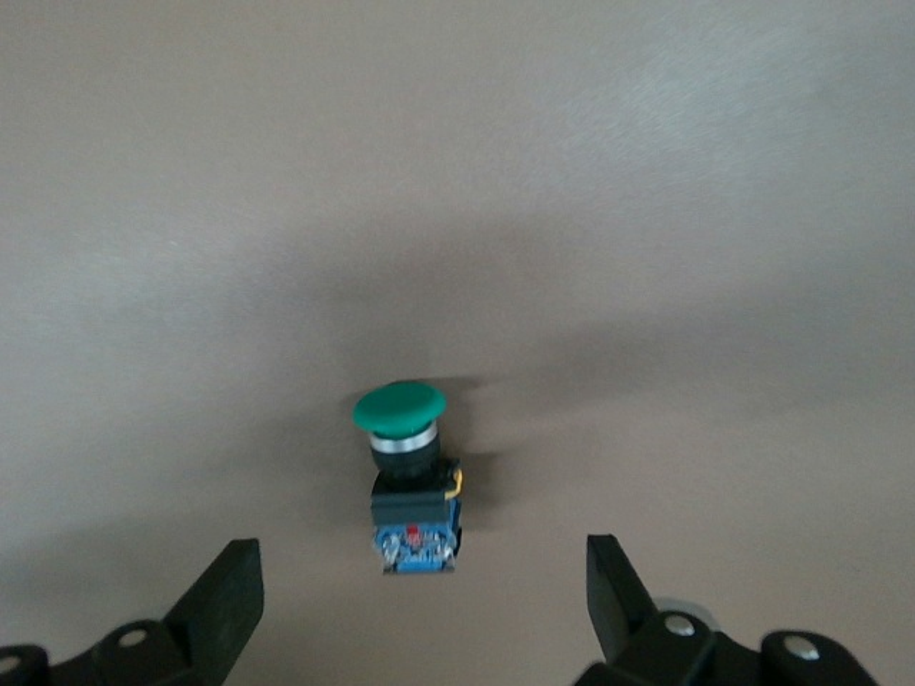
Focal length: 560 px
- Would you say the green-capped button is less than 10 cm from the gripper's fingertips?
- Yes
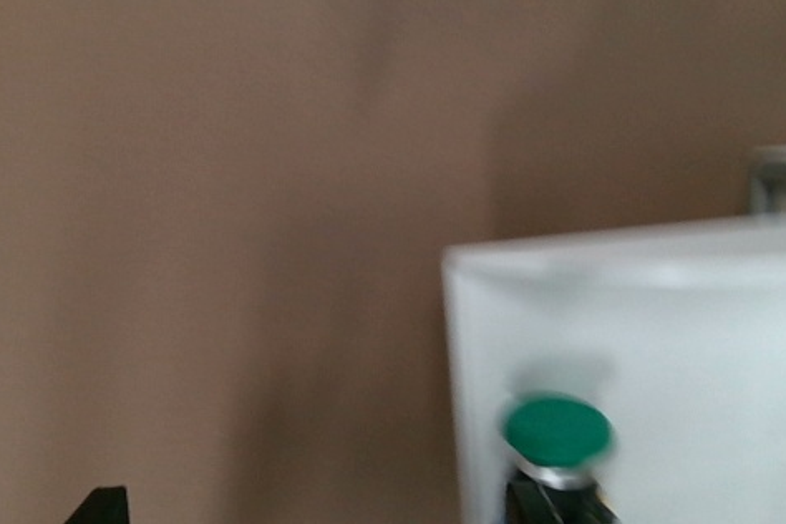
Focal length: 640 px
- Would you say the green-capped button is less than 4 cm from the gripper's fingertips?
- No
